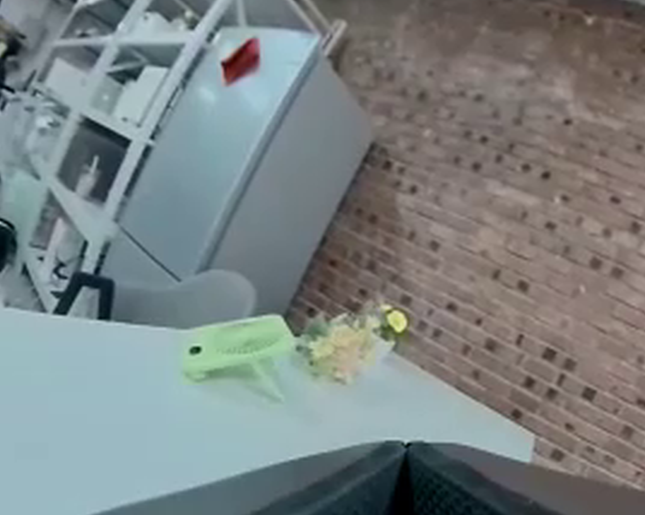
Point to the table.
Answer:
[58, 436]

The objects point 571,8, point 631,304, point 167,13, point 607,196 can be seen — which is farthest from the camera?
point 167,13

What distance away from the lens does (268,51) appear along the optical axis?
112.9 centimetres

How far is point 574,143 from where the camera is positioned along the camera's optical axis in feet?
3.70

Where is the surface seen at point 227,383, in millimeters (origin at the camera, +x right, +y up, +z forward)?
(-147, -189, 542)

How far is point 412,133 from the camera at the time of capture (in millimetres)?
1496

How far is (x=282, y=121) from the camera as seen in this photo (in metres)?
1.11

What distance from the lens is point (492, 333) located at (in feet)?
3.84

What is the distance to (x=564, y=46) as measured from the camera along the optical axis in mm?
1205

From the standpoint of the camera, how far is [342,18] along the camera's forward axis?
1889mm

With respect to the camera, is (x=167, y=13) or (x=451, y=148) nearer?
(x=451, y=148)

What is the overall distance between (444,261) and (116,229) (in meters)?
1.26

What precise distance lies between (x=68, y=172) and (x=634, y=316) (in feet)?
8.79

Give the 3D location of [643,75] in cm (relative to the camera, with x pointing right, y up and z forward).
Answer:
(123.4, 75.2, 100.7)

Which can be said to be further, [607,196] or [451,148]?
[451,148]

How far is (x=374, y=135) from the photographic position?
4.975 feet

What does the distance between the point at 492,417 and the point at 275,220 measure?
949 millimetres

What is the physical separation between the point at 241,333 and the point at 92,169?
5.355ft
